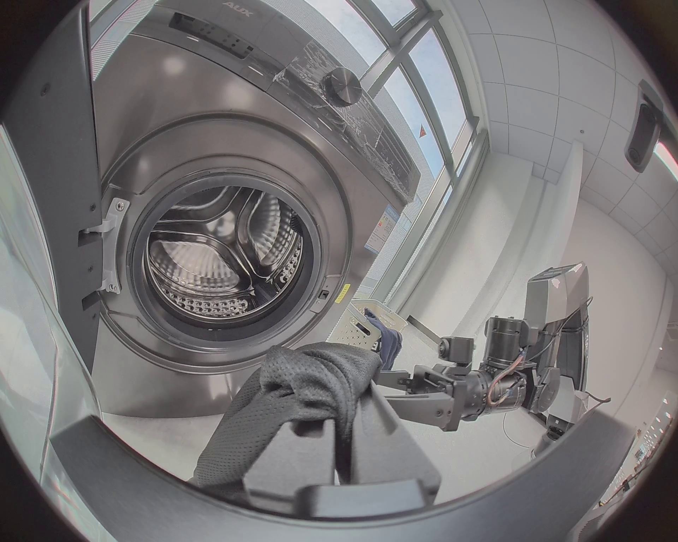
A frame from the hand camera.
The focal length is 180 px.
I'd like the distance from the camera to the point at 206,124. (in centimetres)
14.6 centimetres
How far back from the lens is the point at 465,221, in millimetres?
2016 millimetres
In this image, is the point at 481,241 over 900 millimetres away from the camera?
yes
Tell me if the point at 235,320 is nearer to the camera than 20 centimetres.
no
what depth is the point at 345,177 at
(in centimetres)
28.8 centimetres
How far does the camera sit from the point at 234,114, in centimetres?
15.5 centimetres
